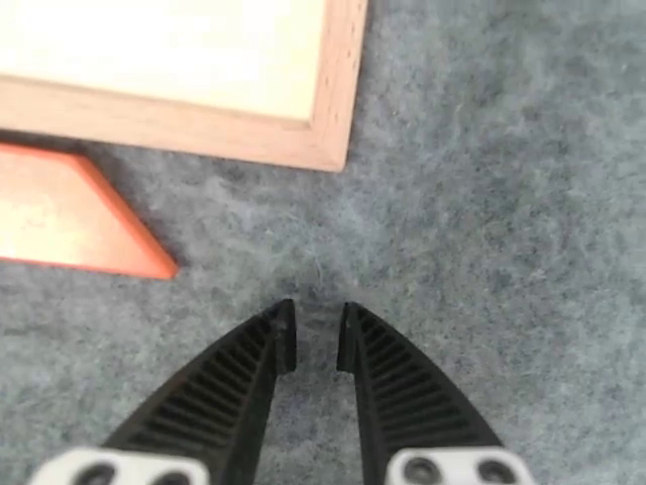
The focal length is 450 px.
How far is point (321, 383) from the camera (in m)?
0.127
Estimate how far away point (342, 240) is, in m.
0.122
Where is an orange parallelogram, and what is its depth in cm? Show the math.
Location: (64, 217)
Opposite edges: (80, 268), (94, 166)
Span in pixels = √((94 − 80)² + (268 − 166)²) = 103 px
Actual span ≈ 2.3 cm
Distance from the camera = focal length × actual span ÷ span in pixels = 450 × 2.3 ÷ 103 = 10.0 cm
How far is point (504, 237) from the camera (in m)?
0.129
